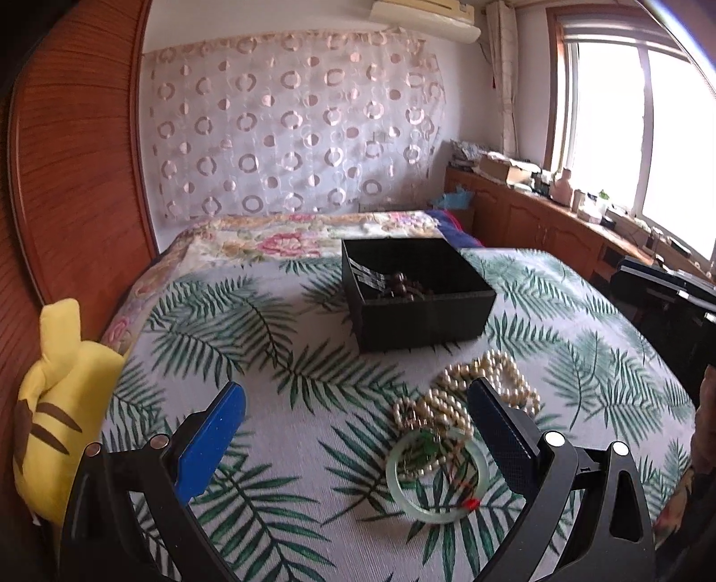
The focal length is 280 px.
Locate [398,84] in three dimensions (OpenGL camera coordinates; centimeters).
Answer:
(31.1, 166.7, -157.1)

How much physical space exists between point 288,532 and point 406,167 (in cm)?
228.3

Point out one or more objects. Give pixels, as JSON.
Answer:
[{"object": "green jade bangle", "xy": [436, 474]}]

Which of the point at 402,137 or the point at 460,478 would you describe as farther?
the point at 402,137

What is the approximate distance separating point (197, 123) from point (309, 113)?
33.02 inches

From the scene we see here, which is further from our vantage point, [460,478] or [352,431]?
[352,431]

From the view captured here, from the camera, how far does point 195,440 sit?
0.07 metres

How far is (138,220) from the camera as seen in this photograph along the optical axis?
2.868 feet

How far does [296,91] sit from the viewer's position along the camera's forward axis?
1482 millimetres

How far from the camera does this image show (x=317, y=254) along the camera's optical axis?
3.388 feet

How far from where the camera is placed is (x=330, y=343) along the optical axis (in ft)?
0.83

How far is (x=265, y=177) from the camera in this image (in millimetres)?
1815

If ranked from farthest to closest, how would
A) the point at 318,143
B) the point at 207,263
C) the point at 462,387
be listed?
the point at 318,143, the point at 207,263, the point at 462,387

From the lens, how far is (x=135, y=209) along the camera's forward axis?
84.0 cm

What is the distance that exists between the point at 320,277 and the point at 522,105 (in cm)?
231.2

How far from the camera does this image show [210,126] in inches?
57.55

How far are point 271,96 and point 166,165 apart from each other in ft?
3.09

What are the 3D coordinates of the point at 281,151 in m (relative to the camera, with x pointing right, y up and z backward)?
(-0.552, 1.116, -1.734)
